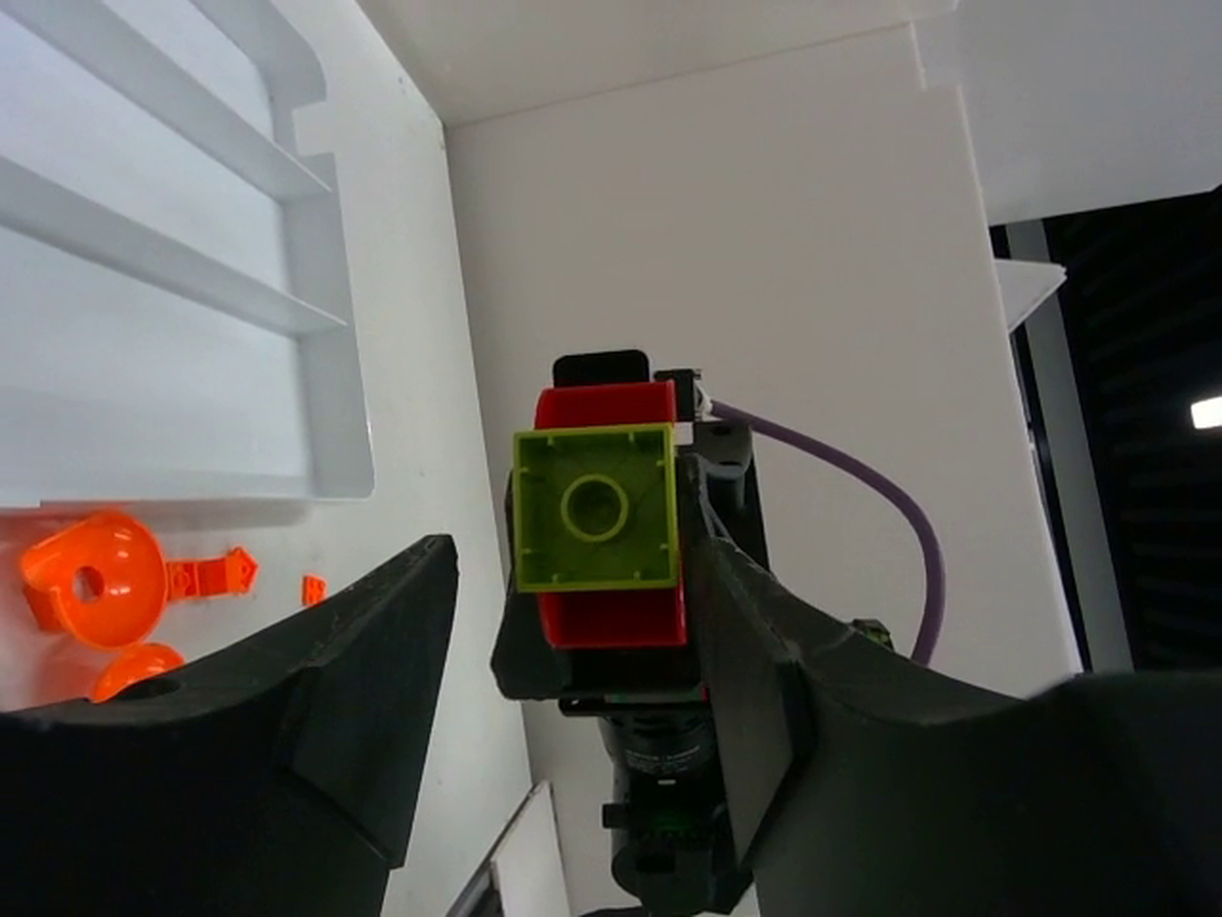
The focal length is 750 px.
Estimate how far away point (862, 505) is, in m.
0.76
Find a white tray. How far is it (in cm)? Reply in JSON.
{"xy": [180, 363], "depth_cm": 32.4}
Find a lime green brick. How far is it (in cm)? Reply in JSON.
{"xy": [596, 520], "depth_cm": 15.7}
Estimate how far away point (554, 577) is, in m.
0.16
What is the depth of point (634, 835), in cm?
31.1
